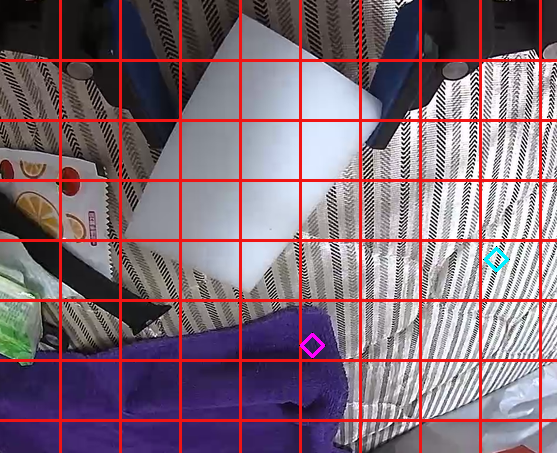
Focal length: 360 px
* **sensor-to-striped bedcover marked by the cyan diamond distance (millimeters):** 173
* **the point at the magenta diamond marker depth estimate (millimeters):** 169
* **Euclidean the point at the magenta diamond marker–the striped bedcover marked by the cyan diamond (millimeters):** 113
